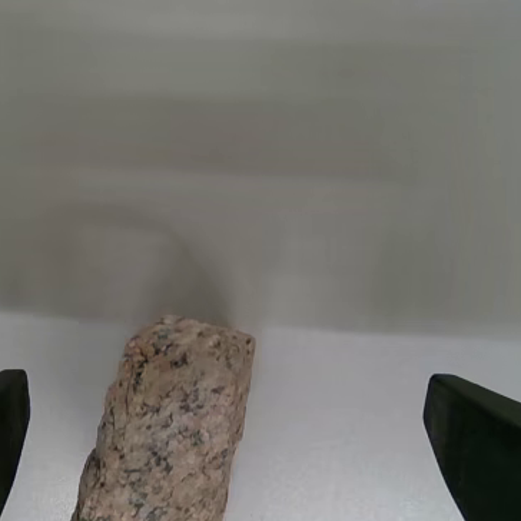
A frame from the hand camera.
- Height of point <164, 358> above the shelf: 36 millimetres
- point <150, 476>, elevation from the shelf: 36 millimetres
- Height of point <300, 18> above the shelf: 0 millimetres
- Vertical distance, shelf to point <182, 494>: 32 millimetres
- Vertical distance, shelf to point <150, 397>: 38 millimetres
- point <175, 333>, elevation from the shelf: 30 millimetres
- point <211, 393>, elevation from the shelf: 33 millimetres
